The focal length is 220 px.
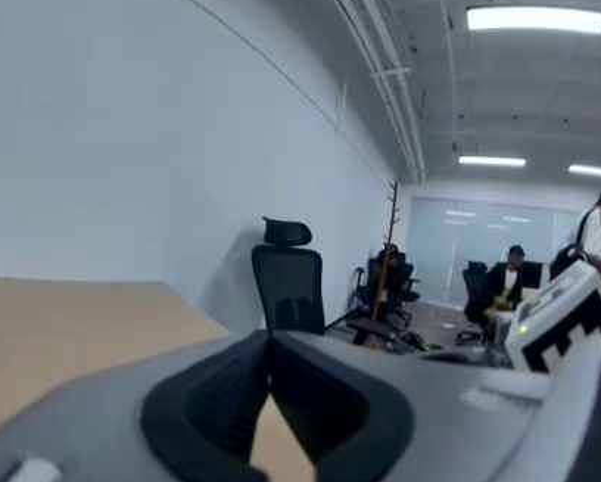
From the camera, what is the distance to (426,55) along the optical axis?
91.05 inches

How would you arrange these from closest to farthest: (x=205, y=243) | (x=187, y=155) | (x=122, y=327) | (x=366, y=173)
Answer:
(x=122, y=327) < (x=187, y=155) < (x=205, y=243) < (x=366, y=173)

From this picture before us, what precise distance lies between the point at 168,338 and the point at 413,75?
3.975 metres

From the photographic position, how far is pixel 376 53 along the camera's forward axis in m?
1.605

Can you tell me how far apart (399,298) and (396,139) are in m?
3.184

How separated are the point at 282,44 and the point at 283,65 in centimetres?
16.5

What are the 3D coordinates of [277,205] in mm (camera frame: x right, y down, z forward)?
(-148, -235, 1455)

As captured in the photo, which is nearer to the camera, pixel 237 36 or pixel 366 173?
pixel 237 36

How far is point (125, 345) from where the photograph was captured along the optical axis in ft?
1.260

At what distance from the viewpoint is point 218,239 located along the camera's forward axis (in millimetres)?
1093

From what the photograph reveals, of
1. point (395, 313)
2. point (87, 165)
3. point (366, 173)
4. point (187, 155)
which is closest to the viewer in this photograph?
point (87, 165)

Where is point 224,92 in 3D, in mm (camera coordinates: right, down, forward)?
(-364, -764, 946)

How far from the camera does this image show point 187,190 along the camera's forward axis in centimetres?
89.3

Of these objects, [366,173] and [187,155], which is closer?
[187,155]

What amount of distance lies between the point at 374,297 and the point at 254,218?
6.449 feet

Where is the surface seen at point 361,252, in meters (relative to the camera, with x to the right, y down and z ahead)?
(0.863, 0.169, 3.164)

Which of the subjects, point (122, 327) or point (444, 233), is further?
point (444, 233)

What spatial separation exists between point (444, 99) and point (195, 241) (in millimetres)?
4292

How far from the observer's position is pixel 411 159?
3819mm

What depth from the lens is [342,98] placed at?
6.685 feet

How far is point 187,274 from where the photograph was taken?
0.969m

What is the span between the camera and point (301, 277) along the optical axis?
126.2 centimetres

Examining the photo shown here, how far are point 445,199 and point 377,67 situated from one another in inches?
141.47
